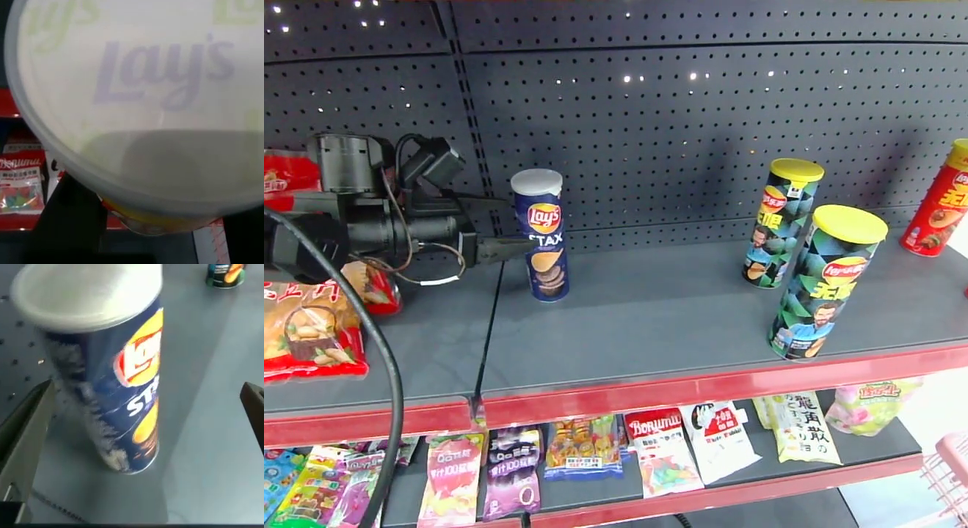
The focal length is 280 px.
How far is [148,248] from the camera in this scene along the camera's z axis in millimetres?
1028

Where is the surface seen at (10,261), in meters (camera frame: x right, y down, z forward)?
(-0.409, 0.441, 0.979)

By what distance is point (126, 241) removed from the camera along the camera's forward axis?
3.265ft

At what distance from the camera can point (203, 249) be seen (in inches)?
44.68

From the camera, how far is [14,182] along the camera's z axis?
2.369ft

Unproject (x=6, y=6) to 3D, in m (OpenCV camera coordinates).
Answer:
(-0.238, -0.238, 0.546)

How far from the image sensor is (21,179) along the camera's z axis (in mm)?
727

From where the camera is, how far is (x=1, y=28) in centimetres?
50.3

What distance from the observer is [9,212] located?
697mm

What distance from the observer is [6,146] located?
0.798 m

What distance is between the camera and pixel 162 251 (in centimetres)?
104.2

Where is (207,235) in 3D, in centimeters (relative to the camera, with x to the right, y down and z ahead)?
(30.9, 42.3, 116.8)
